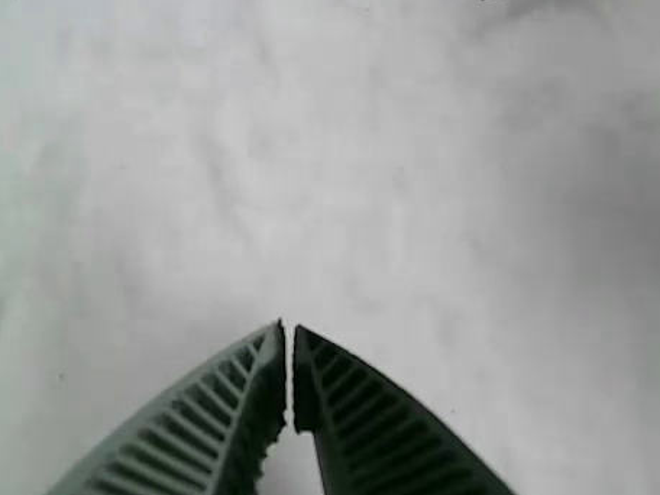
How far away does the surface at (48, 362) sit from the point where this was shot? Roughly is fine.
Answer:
18 cm.
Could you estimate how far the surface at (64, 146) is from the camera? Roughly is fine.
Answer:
20 cm.
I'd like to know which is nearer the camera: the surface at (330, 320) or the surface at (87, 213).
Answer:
The surface at (330, 320).
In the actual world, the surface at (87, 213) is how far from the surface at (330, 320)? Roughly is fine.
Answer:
8 cm.
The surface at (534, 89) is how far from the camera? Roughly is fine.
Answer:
16 cm.
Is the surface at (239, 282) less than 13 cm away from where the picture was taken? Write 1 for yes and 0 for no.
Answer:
0
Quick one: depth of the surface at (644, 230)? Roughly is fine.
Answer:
15 cm.
